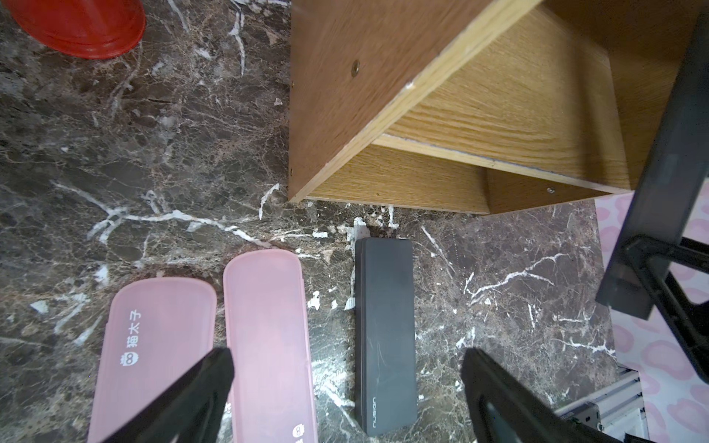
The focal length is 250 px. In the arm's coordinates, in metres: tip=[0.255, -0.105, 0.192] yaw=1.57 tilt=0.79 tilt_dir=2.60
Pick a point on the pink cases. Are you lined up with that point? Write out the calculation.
Pink cases: pixel (268, 325)
Spot straight below the gripper: (268, 306)
Error right in the picture ≈ 0.001 m
Error up in the picture ≈ -0.016 m
Picture right, in the arm's axes = (cos(yaw), sin(yaw)) = (cos(1.57), sin(1.57)) = (0.001, 1.000)
Picture up, in the arm's axes = (-sin(yaw), cos(yaw)) = (-1.000, 0.001)
Move = error right × picture right + error up × picture up = 0.001 × (0.001, 1.000) + (-0.016) × (-1.000, 0.001) = (0.016, 0.001) m
Goal = tip + move = (0.255, -0.105) + (0.016, 0.001) = (0.271, -0.104) m
Distance to move = √(0.016² + 0.001²) = 0.016 m
Lined up (within 0.02 m)? 0.016 < 0.02, so yes
